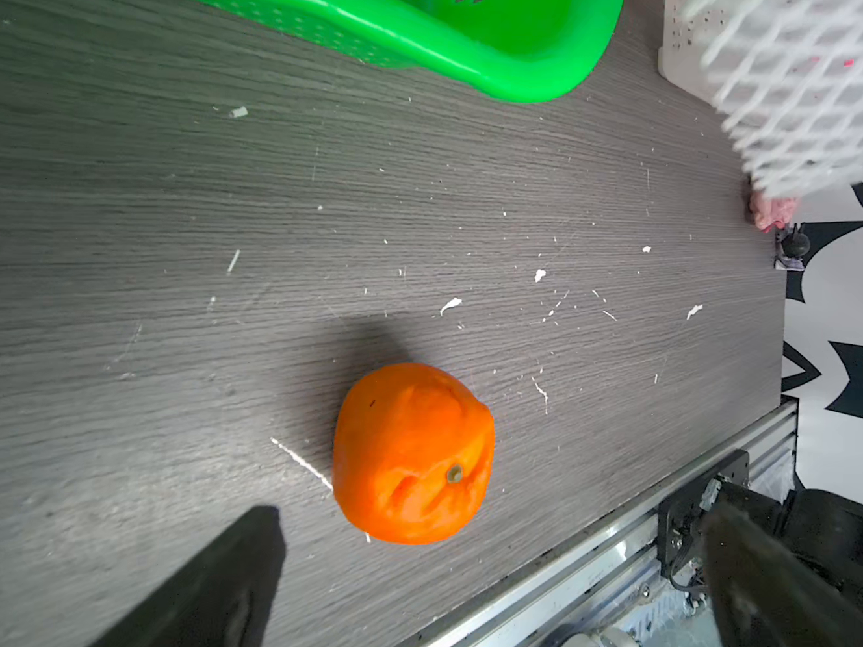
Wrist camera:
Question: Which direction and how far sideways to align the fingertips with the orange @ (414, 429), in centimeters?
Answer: That's 2.6cm to the left.

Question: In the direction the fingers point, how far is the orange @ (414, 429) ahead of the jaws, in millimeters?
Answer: The orange @ (414, 429) is 69mm ahead.

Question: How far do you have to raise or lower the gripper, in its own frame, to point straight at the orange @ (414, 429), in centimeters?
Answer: It's 3.8cm down in the gripper's frame.

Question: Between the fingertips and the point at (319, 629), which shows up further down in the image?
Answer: The point at (319, 629) is further down in the image.

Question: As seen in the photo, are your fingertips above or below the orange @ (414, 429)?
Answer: The fingertips appear below the orange @ (414, 429) in the photo.

